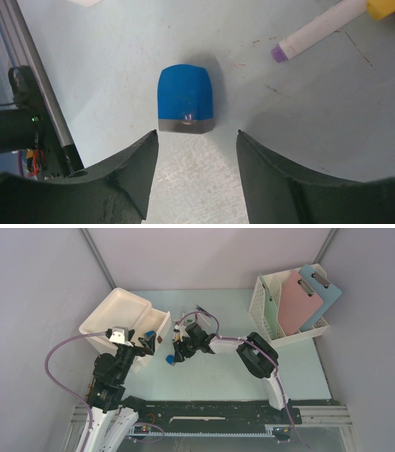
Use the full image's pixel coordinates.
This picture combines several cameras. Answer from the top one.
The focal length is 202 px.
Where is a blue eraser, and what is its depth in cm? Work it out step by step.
Position in the image: (185, 96)
Edge pixels: (183, 64), (186, 133)
Apparent size = sqrt((186 - 183)^2 + (133 - 64)^2) = 69 px
Physical size: about 5.2 cm
Distance from the camera = focal length * physical size / apparent size = 202 * 5.2 / 69 = 15.2 cm
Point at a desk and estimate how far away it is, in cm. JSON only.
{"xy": [303, 154], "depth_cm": 13.1}
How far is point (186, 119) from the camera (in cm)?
15.0
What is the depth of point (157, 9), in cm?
18.2
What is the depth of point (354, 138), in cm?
11.7
